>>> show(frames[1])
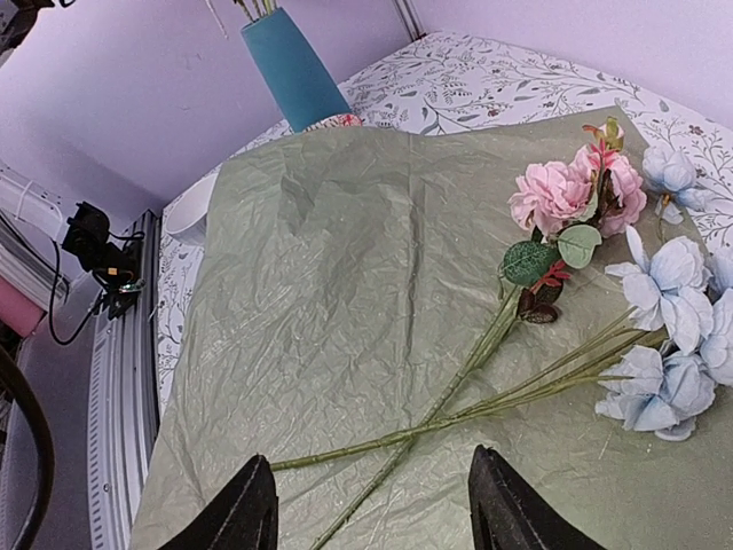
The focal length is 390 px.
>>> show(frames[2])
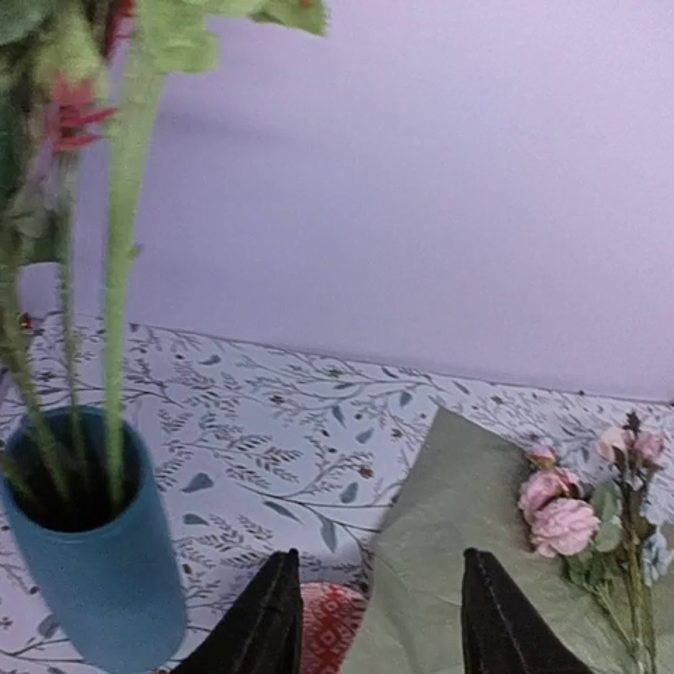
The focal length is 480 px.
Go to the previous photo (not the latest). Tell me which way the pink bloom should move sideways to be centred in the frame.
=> Left
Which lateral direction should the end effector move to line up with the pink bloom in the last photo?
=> Right
